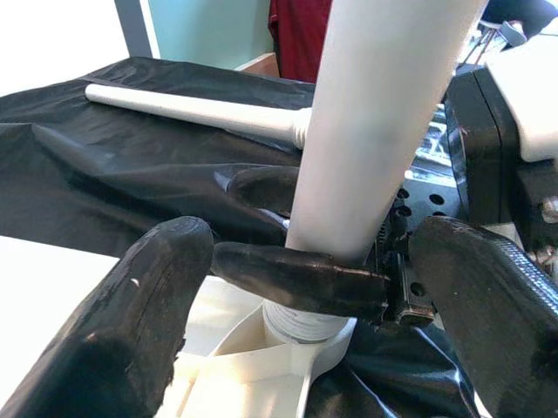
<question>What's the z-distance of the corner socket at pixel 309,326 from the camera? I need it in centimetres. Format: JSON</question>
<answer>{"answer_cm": 18.7}</answer>
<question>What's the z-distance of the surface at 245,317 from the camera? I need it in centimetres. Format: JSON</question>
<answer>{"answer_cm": 21.2}</answer>
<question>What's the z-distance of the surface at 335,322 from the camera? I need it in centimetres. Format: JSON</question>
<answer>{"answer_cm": 18.9}</answer>
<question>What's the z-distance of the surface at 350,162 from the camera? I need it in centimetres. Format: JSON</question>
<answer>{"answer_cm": 11.9}</answer>
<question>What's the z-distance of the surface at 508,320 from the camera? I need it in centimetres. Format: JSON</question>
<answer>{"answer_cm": 6.3}</answer>
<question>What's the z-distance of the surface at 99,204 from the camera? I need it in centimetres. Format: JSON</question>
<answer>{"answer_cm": 31.8}</answer>
